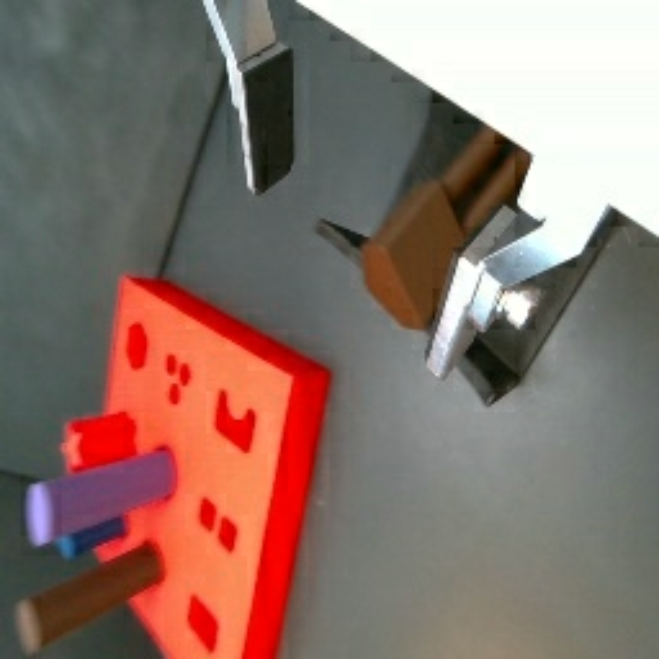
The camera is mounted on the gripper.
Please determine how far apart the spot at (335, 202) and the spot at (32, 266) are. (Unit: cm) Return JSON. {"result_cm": 33.1}
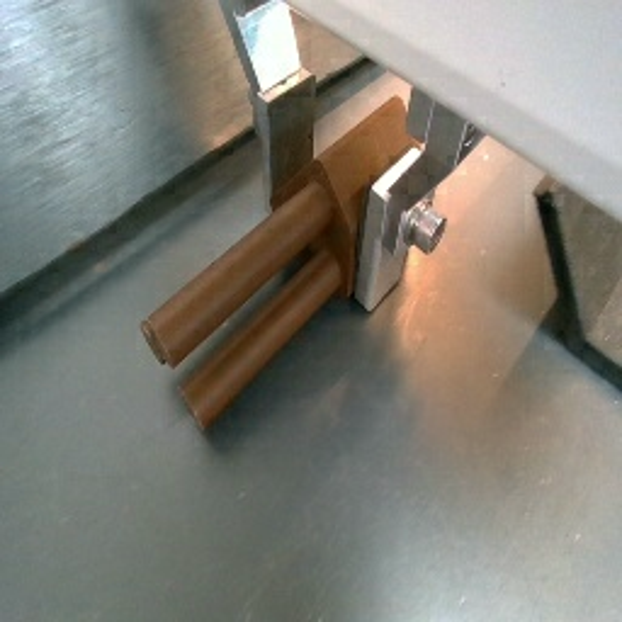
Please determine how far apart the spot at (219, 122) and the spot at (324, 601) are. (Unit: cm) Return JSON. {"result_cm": 15.0}
